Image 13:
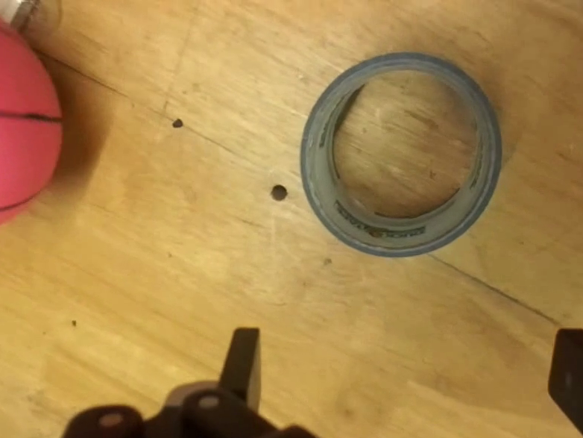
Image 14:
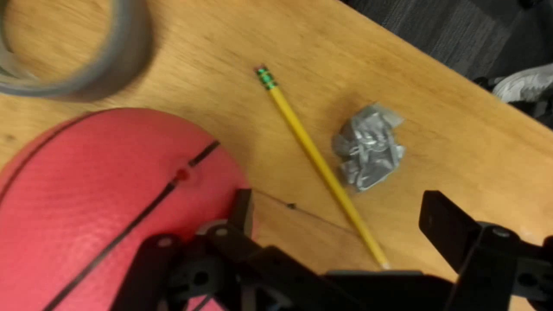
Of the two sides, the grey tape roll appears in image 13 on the right.
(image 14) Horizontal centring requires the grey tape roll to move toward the right.
